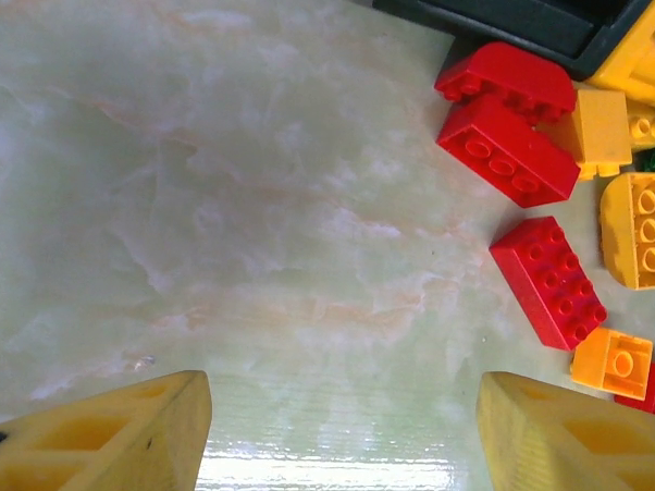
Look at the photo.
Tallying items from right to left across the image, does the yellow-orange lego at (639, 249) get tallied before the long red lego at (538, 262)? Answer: yes
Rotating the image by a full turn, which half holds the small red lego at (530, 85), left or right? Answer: right
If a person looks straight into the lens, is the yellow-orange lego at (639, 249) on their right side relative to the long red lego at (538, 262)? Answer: no
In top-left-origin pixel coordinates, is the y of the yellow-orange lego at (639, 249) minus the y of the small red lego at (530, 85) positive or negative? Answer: positive
